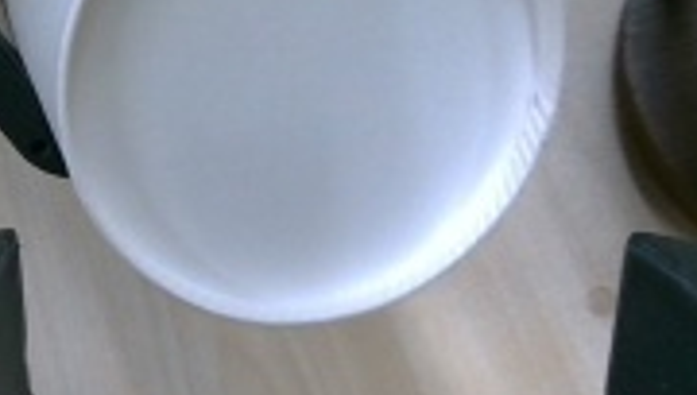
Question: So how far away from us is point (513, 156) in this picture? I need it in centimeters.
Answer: Looks like 9.7 centimeters.

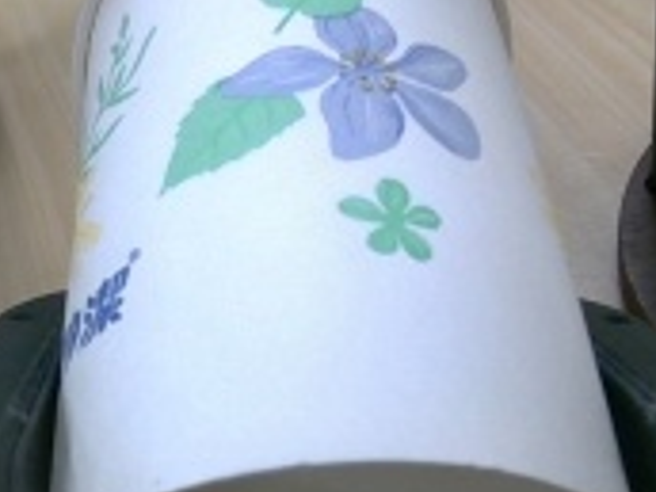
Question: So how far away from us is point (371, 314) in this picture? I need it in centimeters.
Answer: Looks like 5.7 centimeters.

